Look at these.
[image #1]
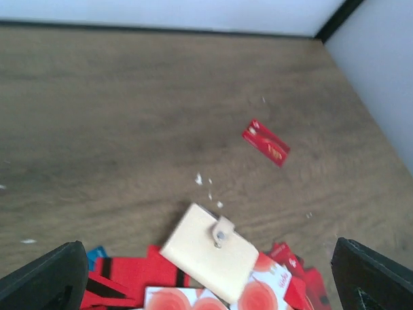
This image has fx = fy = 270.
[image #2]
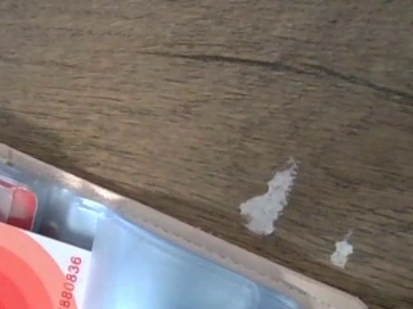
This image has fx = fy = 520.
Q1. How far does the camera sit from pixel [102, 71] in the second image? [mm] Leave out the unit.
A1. 129

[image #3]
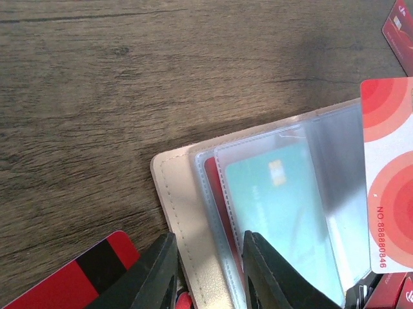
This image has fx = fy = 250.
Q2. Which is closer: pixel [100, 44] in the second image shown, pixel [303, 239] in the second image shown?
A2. pixel [303, 239] in the second image shown

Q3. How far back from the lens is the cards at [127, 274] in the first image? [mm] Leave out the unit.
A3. 287

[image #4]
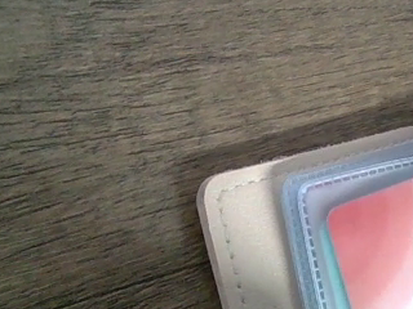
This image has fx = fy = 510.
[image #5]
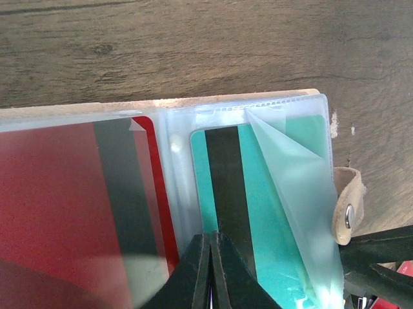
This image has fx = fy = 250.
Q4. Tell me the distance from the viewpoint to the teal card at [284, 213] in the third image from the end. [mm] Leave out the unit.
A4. 117

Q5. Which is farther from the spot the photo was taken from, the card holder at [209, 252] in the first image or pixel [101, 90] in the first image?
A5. pixel [101, 90] in the first image

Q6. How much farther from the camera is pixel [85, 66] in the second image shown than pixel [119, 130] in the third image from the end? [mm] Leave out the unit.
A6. 39

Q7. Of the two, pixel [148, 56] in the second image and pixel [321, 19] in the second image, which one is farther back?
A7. pixel [148, 56] in the second image

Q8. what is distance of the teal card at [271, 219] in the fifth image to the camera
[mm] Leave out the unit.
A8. 103

